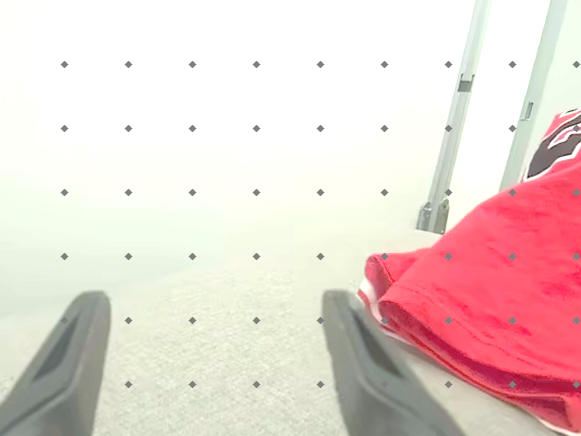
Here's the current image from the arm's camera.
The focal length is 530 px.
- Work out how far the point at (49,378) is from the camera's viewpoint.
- 7.3 cm
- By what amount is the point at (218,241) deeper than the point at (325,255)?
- 30.9 cm
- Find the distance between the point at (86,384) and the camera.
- 7.9 cm
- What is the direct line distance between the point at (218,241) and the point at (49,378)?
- 69.6 cm
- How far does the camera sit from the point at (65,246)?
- 58.7 cm
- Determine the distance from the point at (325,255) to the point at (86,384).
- 38.2 cm
